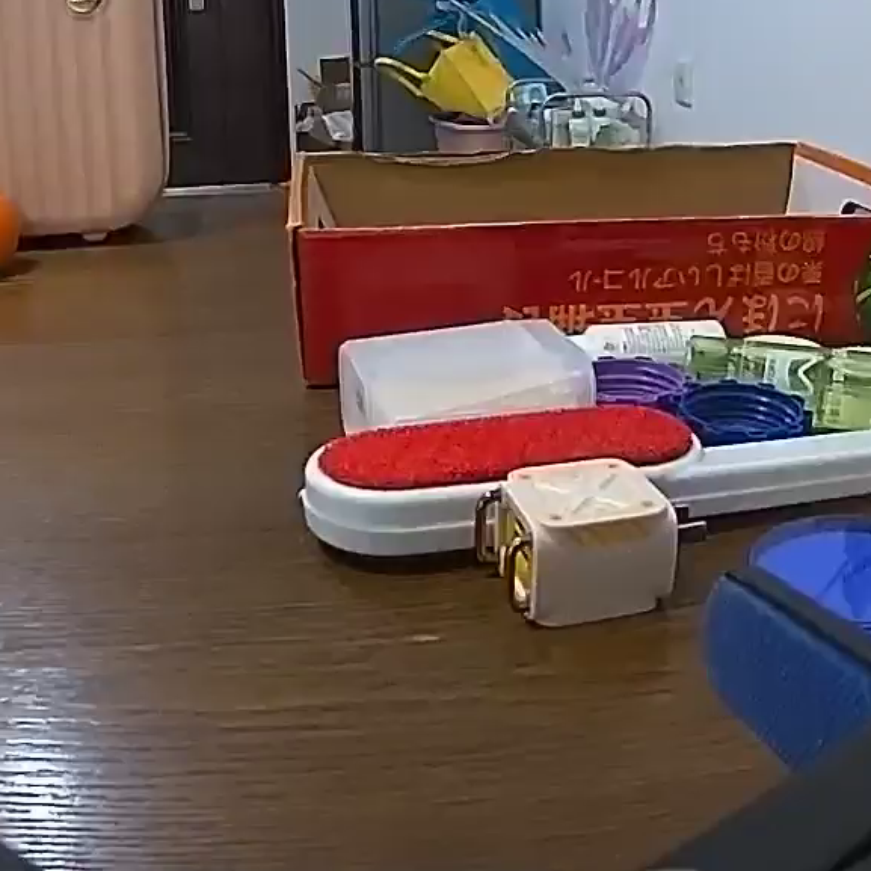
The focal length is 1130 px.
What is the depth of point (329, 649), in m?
0.296
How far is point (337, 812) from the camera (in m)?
0.231
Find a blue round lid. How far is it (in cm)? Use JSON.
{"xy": [864, 575], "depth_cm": 28.4}
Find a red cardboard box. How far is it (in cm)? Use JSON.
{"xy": [637, 266], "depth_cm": 48.3}
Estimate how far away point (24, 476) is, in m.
0.409
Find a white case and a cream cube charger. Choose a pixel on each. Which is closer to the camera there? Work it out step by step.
White case: pixel (464, 372), depth ≈ 39.7 cm
Cream cube charger: pixel (584, 545), depth ≈ 29.5 cm
Compare the depths: 29.5 < 39.7
Closer to the camera: cream cube charger
